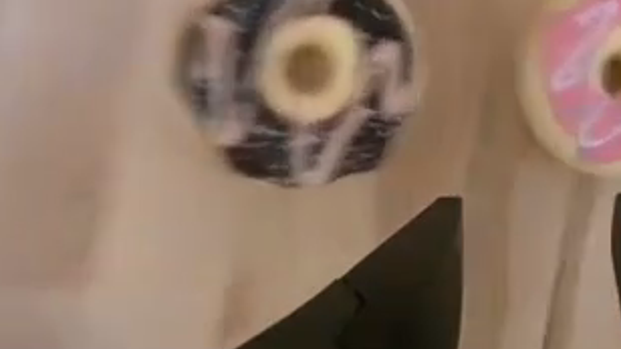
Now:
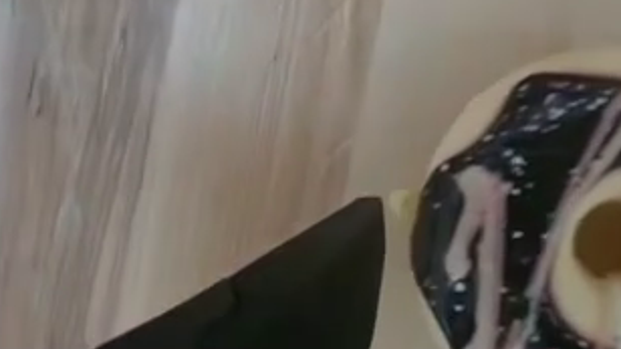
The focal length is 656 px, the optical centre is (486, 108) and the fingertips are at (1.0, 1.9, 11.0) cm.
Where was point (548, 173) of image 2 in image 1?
[259, 19]
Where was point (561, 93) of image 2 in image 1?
out of view
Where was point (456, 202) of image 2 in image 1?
[202, 34]
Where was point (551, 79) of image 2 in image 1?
out of view
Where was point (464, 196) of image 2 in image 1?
[207, 31]
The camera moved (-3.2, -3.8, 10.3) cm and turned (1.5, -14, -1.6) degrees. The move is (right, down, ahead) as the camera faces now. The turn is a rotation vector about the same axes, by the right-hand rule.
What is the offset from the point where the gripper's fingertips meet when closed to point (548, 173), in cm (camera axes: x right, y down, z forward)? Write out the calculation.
In image 1: (259, 19)
Lens distortion: small
Corrected for the turn = (259, 19) rotated by (-1.5, 14, 1.6) degrees = (430, 37)
Parallax in y = 37 - 173 = -136 px
Pixels from centre = 37 - 108 = -71 px
Depth = (focal length * move down - pixels from centre * move ahead) / parallax = (656 * (-3.8) - (-71) * 10.3) / (-136) = (-2492.8 - (-731.3)) / (-136) = -1761.5 / (-136) = 13.0 cm
Right of the camera = (x - centre x) * depth / focal length = (548 - 486) * 13.0 / 656 = 1.2 cm
Down from the camera = (y - centre y) * depth / focal length = (173 - 108) * 13.0 / 656 = 1.3 cm
From the fingertips = (right, down, depth) - fingertips = (1.2, 1.3, 13.0) - (1.0, 1.9, 11.0) = (0.2, -0.6, 2.0) cm
Would the fingertips close on that exact spot? no
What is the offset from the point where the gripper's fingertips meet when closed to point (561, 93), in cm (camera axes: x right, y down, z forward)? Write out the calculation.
In image 1: out of view, so can't triangulate
Estimated depth: about 12.6 cm
Right of the camera = (x - centre x) * depth / focal length = (561 - 486) * 12.6 / 656 = 1.4 cm
Down from the camera = (y - centre y) * depth / focal length = (93 - 108) * 12.6 / 656 = -0.3 cm
From the fingertips = (right, down, depth) - fingertips = (1.4, -0.3, 12.6) - (1.0, 1.9, 11.0) = (0.4, -2.2, 1.6) cm
Would the fingertips close on that exact spot? no
